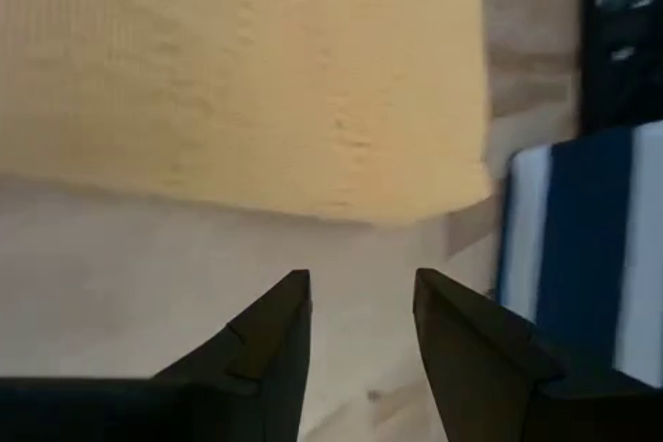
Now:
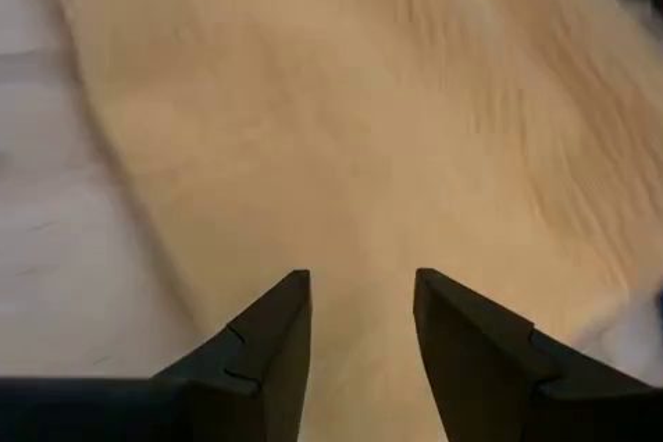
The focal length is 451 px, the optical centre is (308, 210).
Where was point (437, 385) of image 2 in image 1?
on the gripper
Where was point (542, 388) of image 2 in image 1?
on the gripper
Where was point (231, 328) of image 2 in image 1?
on the gripper
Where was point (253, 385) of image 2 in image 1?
on the gripper
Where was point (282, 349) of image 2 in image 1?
on the gripper
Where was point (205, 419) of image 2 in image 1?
on the gripper
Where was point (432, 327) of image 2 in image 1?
on the gripper
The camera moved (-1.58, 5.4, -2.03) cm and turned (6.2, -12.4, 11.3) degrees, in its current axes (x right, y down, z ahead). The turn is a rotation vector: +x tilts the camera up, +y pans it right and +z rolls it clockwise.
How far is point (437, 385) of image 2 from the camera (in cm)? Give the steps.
Match in image 1: it moves with the camera, so can't triangulate
Depth ≈ 8.7 cm
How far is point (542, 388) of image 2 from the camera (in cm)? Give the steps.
Match in image 1: it moves with the camera, so can't triangulate
Depth ≈ 5.4 cm
